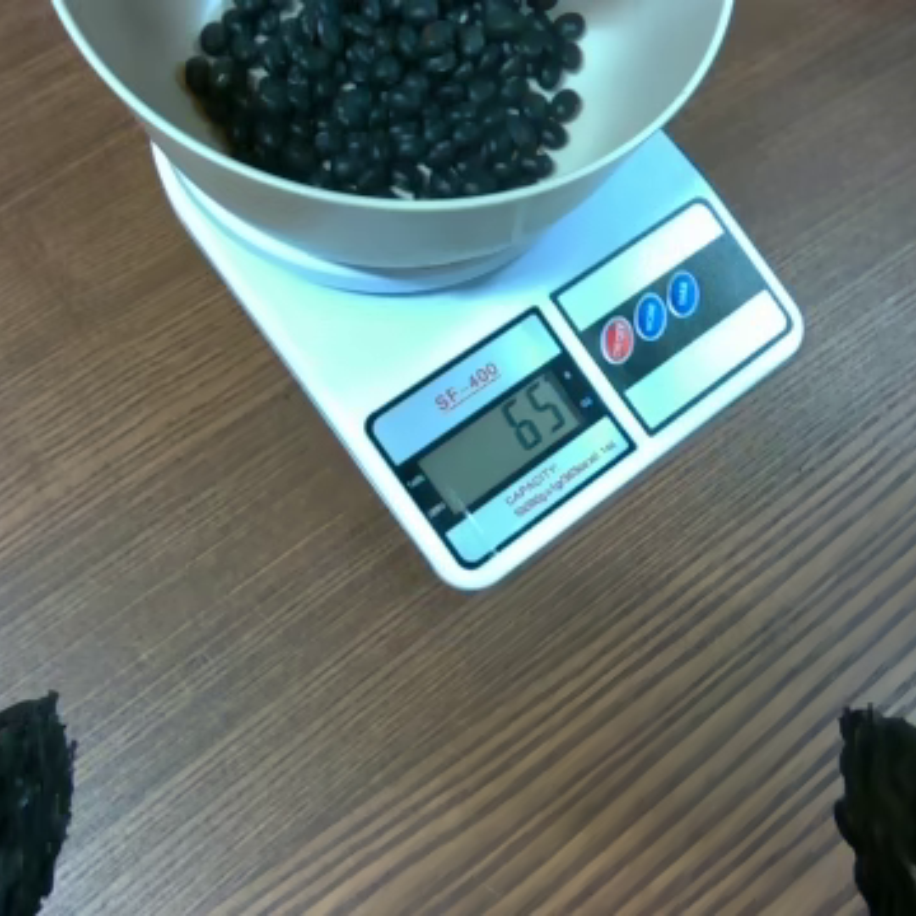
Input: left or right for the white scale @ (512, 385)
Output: right
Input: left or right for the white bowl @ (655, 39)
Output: right
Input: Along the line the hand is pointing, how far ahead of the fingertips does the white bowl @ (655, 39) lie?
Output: approx. 18.7 centimetres
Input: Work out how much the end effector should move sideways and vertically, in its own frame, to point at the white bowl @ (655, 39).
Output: right: 5.1 centimetres, up: 7.7 centimetres
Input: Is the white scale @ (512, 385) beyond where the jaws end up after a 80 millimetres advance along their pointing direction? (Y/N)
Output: Y
